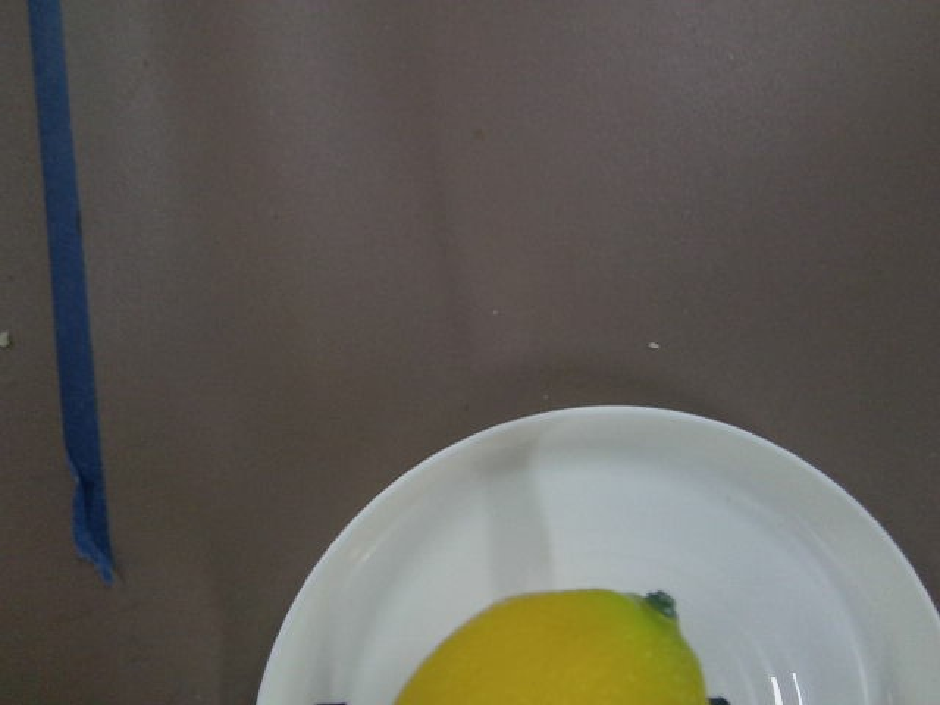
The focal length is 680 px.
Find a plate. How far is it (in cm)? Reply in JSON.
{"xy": [824, 558], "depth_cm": 18.3}
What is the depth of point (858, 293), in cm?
19.7
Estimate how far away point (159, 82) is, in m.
0.195
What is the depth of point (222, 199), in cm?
19.4
